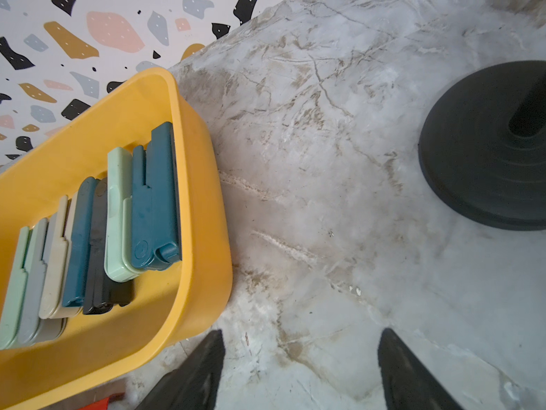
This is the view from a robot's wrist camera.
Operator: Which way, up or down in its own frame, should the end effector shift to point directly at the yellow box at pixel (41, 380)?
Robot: down
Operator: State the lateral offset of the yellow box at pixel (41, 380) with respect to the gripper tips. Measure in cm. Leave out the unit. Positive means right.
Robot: -28.2
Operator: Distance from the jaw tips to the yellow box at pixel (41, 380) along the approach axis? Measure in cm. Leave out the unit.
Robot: 8.5
